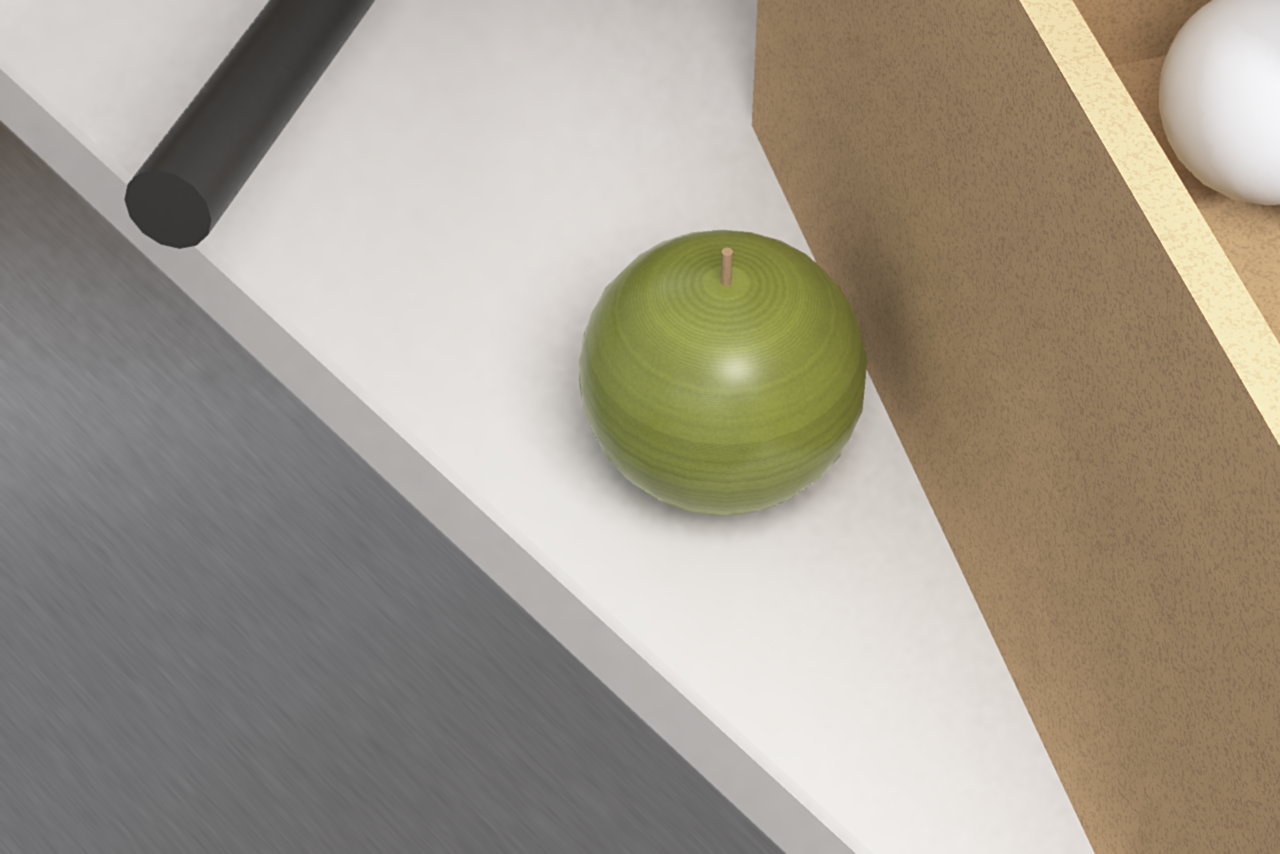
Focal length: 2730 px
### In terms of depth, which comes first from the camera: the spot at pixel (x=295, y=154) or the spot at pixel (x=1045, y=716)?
the spot at pixel (x=1045, y=716)

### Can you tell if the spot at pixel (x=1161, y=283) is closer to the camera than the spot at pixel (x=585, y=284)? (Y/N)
Y

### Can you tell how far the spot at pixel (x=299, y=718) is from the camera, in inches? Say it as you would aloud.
sixty inches

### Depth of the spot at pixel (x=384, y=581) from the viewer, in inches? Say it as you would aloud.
sixty-two inches

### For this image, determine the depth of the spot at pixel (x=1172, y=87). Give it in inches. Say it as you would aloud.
twenty-seven inches

